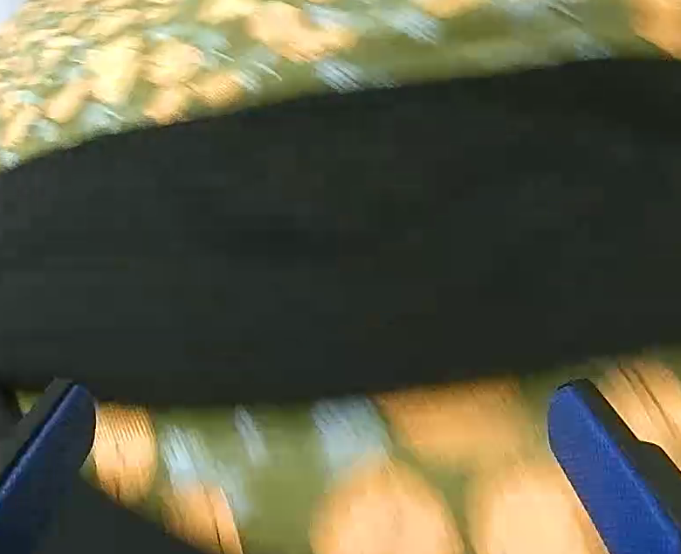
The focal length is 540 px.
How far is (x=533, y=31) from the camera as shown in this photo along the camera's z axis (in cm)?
23.5

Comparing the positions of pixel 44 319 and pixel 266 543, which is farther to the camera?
pixel 44 319

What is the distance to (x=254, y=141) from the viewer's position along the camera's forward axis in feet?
0.84

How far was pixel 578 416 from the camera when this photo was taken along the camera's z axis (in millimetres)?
96

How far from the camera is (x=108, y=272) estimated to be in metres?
0.25

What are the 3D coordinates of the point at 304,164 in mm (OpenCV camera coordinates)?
(-16, -50, 235)

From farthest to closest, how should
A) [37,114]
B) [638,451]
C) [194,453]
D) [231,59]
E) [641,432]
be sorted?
[37,114] → [231,59] → [194,453] → [641,432] → [638,451]

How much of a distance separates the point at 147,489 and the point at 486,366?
0.13 metres

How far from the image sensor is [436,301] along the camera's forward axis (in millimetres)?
183

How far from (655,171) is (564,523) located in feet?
0.42

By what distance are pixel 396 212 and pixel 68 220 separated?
19.8 centimetres

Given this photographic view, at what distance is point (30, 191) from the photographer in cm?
32.4

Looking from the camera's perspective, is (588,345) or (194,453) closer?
(588,345)

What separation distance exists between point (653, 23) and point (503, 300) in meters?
0.17

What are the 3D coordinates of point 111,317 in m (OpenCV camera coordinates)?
(-0.105, 0.020, 0.232)

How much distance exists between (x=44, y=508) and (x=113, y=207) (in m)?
0.22

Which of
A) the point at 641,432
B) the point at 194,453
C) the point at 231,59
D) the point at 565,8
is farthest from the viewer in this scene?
the point at 231,59

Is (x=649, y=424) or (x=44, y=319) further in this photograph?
(x=44, y=319)

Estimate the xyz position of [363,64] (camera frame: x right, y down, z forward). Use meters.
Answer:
(0.012, -0.108, 0.260)

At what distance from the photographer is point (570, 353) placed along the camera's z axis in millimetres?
156

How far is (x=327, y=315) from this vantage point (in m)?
0.20

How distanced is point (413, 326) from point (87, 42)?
44.7 centimetres

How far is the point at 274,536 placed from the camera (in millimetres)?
163
